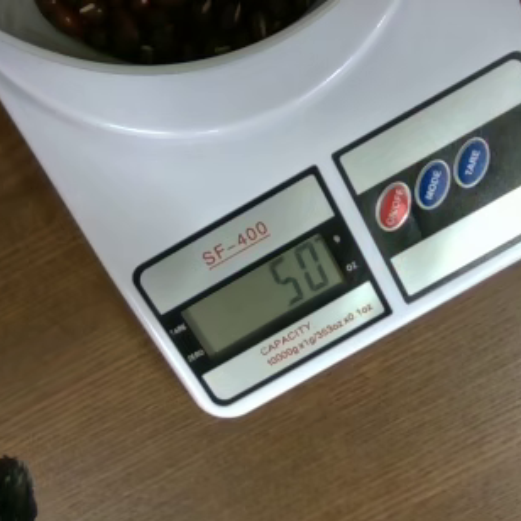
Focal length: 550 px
If the scale at (435, 220) gets towed away from the middle of the image, which side goes first, left or right?
right
Which side, left or right, should the arm veer to avoid clipping the scale at (435, 220)?
left
